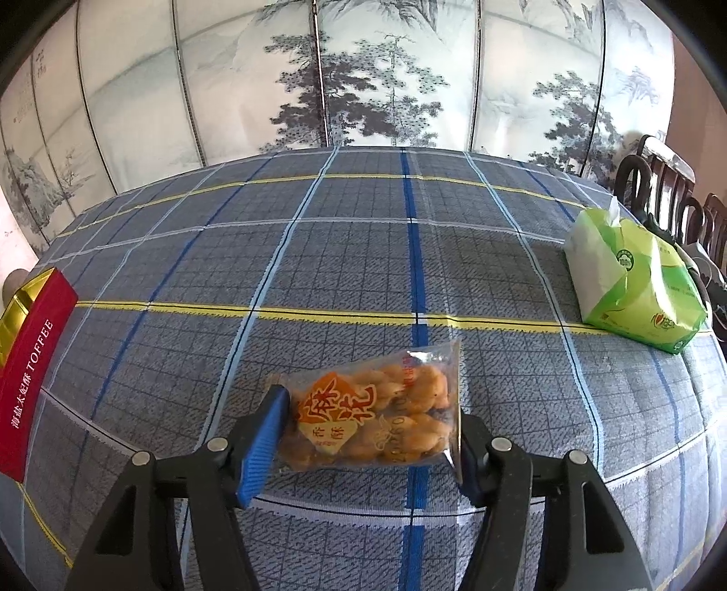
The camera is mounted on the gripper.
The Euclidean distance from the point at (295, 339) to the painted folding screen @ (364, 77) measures 841 millimetres.
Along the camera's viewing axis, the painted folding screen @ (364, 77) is 603 millimetres out.
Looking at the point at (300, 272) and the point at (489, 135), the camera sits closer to the point at (300, 272).
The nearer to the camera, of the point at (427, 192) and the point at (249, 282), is the point at (249, 282).
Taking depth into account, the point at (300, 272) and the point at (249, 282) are 38 millimetres apart.
